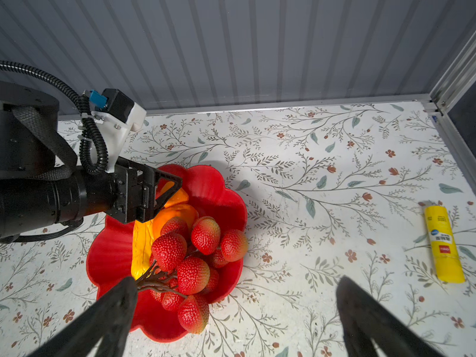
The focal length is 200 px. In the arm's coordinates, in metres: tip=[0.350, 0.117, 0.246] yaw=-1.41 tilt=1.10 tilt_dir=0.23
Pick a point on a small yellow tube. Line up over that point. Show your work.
Small yellow tube: pixel (442, 244)
Spot straight below the gripper: (258, 315)
Offset right in the picture ≈ 0.260 m
Offset up in the picture ≈ 0.071 m
Picture right, in the arm's axes = (cos(yaw), sin(yaw)) = (cos(-1.41), sin(-1.41)) = (0.160, -0.987)
Picture up, in the arm's axes = (-sin(yaw), cos(yaw)) = (0.987, 0.160)
Move = offset right × picture right + offset up × picture up = 0.260 × (0.160, -0.987) + 0.071 × (0.987, 0.160) = (0.112, -0.245) m
Target = tip + move = (0.350, 0.117) + (0.112, -0.245) = (0.462, -0.128) m
Length of the move = √(0.112² + (-0.245)²) = 0.269 m
Lined up to begin with (within 0.02 m)? 0.269 ≥ 0.02, so no
